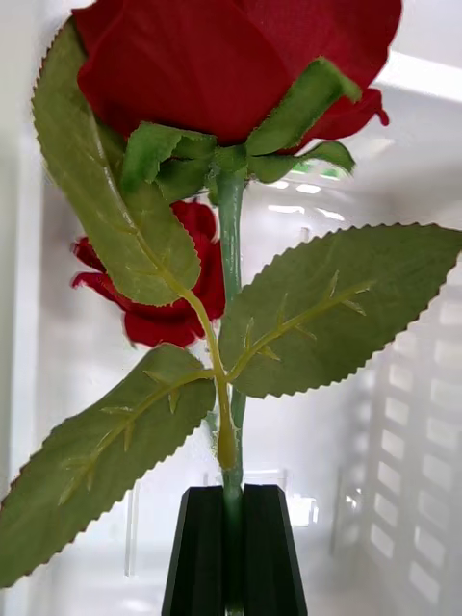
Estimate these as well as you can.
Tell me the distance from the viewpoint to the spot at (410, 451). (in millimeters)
Roughly 258 mm from the viewpoint.
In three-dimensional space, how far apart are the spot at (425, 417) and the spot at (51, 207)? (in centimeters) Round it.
approx 27 cm
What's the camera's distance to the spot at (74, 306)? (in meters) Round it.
Around 0.24 m.
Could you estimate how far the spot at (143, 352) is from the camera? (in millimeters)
The camera is 247 mm from the spot at (143, 352).
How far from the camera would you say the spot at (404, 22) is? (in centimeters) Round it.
Estimated at 27 cm.
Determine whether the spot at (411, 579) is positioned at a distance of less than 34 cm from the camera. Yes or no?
Yes.
